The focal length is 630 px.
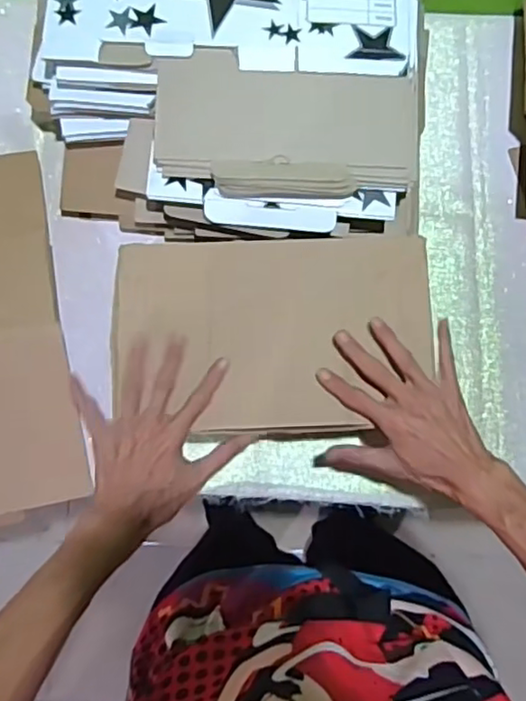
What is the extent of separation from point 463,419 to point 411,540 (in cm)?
94.6

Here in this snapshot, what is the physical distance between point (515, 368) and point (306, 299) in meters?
0.28

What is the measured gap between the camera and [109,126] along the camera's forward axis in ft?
2.29

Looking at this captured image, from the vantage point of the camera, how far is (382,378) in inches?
23.98

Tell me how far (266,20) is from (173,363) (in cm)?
37.1

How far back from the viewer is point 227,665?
0.45 m

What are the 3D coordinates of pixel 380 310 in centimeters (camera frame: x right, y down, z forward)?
(12.3, -4.4, 64.5)

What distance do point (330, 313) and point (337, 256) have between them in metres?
0.06

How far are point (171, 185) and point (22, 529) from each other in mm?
1158

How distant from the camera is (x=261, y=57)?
24.85 inches

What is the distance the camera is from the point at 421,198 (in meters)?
0.77

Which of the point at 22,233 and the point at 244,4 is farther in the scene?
the point at 22,233

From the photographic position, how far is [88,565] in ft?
1.73

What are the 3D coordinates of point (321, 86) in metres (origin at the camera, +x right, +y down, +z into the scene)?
(0.062, -0.278, 0.632)

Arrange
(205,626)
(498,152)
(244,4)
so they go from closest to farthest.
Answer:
(205,626) → (244,4) → (498,152)

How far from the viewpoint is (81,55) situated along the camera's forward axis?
639mm

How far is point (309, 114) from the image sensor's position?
2.088ft

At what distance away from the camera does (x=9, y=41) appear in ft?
2.60

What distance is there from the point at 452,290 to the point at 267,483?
0.32 m

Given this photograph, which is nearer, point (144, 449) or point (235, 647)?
point (235, 647)

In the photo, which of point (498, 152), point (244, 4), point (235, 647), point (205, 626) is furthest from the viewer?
point (498, 152)

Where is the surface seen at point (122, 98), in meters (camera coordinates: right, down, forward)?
(-0.150, -0.273, 0.662)

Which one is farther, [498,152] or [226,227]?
[498,152]
